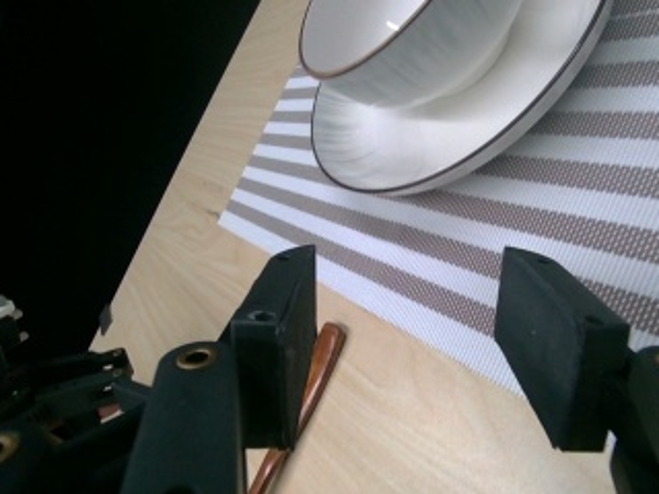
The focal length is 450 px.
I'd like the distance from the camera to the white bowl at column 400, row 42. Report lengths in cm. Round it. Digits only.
17
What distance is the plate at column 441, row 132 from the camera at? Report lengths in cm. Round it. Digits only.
23
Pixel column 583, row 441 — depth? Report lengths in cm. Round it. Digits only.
7
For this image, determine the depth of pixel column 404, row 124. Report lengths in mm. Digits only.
253
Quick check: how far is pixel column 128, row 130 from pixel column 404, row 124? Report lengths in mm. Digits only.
966
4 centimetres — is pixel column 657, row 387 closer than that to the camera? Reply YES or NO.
NO
